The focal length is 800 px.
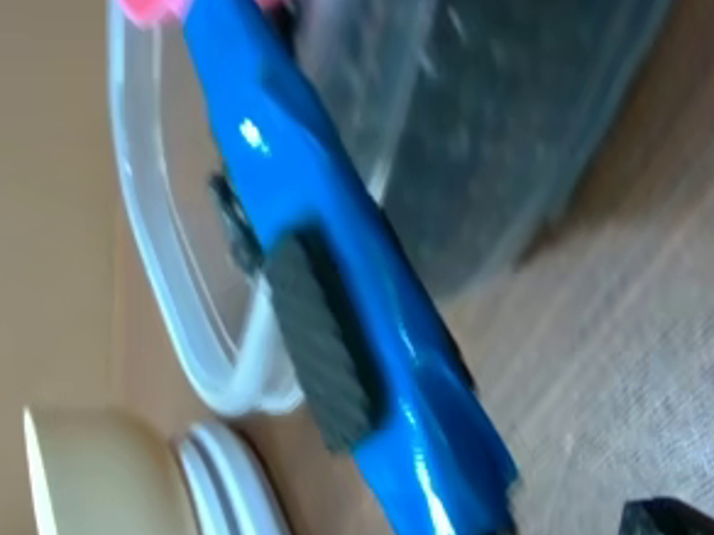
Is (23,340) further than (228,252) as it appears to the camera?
Yes

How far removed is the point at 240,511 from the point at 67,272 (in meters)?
0.39

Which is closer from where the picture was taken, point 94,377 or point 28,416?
point 28,416

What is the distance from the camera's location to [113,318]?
2.401 ft

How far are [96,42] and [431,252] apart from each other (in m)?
0.45

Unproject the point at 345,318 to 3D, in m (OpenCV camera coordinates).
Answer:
(-0.001, 0.005, 0.074)

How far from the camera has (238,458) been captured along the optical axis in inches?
14.95

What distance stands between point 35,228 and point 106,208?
0.195 feet

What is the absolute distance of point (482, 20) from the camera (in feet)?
0.39

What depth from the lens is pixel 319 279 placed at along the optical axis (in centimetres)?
7.5

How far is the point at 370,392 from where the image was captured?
0.231ft

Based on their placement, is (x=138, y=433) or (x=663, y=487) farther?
(x=138, y=433)

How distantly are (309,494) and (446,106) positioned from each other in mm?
247

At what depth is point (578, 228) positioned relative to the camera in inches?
6.87

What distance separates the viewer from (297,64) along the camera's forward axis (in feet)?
0.30

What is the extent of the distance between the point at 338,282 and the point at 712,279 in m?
0.10

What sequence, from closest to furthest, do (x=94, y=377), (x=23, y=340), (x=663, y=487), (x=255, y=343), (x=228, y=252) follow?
(x=255, y=343), (x=663, y=487), (x=228, y=252), (x=23, y=340), (x=94, y=377)

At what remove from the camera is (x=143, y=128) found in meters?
0.22

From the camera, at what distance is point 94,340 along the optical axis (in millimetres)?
744

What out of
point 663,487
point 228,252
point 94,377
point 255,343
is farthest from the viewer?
point 94,377

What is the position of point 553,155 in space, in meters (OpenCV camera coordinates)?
(0.036, -0.021, 0.153)

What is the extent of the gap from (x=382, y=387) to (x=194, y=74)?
0.16m

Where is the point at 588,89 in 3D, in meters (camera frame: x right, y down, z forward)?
(0.040, -0.031, 0.143)
